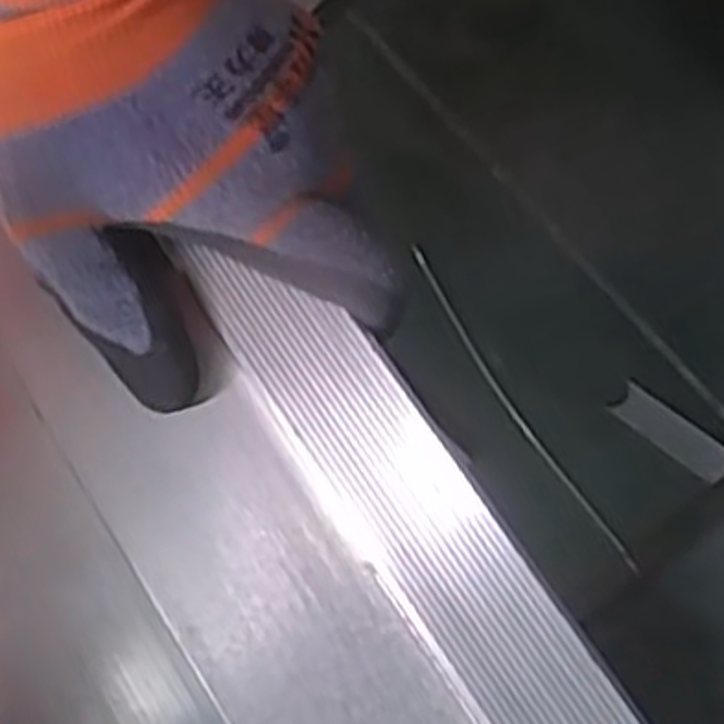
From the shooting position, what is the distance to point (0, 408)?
337 mm

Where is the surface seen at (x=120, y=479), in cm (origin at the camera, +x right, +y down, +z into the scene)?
(-6.7, 3.3, 32.8)

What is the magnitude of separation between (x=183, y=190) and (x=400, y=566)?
0.375 ft

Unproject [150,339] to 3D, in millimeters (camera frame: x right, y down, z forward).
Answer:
(-56, -6, 311)

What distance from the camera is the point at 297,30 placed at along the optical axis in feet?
1.070

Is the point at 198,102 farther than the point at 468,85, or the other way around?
the point at 468,85

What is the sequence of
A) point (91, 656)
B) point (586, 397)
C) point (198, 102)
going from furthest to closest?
point (586, 397) > point (91, 656) > point (198, 102)

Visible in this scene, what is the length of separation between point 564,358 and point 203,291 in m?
0.617

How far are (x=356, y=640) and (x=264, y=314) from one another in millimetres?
90

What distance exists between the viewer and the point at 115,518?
329 mm

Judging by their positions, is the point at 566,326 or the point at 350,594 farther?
the point at 566,326

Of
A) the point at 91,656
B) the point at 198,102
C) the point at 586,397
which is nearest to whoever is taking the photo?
the point at 198,102

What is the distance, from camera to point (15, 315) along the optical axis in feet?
1.100

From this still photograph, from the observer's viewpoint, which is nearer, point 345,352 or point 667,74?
point 345,352

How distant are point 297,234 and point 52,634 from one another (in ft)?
0.431

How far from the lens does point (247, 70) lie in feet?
1.007

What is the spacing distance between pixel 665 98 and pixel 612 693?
27.62 inches

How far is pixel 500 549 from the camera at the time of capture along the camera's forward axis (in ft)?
1.029

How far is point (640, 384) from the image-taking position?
0.906 m

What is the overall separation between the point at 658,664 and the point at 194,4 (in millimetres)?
235

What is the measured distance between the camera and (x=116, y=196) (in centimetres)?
29.6

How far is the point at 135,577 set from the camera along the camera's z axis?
333 mm

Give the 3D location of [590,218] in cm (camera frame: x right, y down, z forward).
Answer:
(17.6, -11.2, 92.7)
